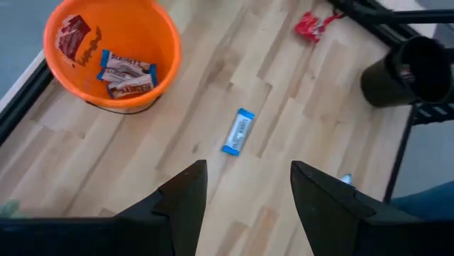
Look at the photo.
To place the blue-and-white bar at the orange pail, the robot would have to move it horizontally to the left in the image.
The way the orange pail must go, vertically in the frame, to land at the blue-and-white bar is down.
